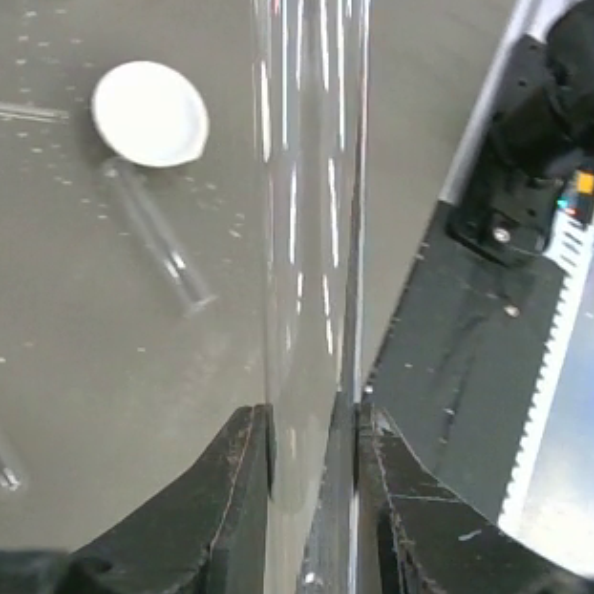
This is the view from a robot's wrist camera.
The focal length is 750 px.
Would tapping the white dish at <151, 119> from the right move it closer to the middle of the image?
(a) yes
(b) no
Answer:
b
Of the left or right border of the picture, which does the white dish at <151, 119> sit away from?
(a) right
(b) left
Answer:
a
